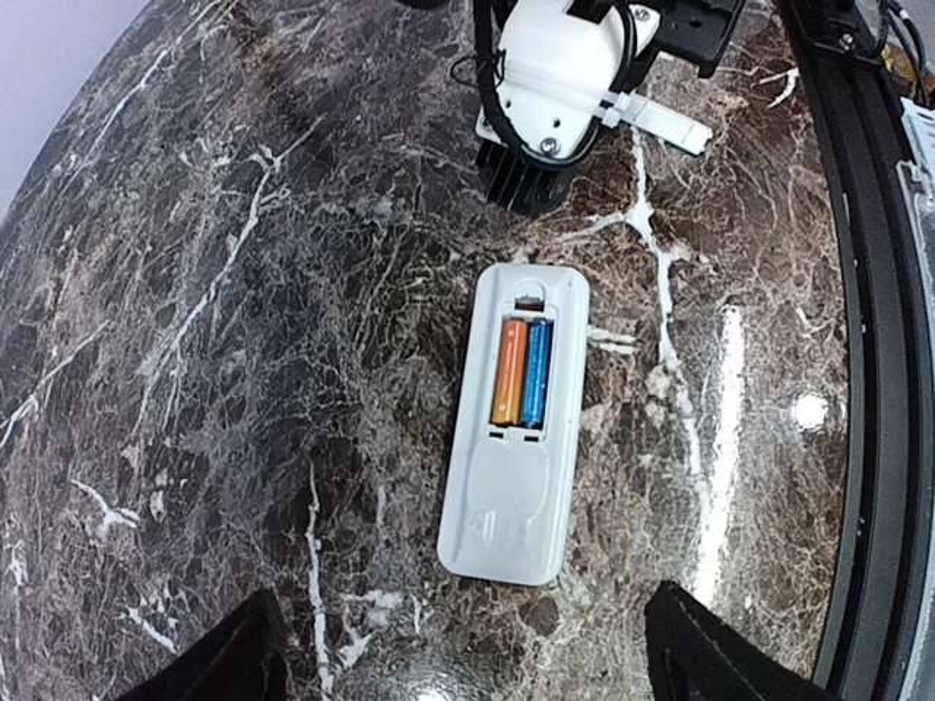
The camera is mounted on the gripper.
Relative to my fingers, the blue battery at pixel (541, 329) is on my right.
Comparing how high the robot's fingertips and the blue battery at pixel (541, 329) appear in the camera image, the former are lower.
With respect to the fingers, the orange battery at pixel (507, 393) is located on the right.
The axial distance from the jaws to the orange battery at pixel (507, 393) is 10.9cm.
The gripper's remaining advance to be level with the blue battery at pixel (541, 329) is 12.5cm.
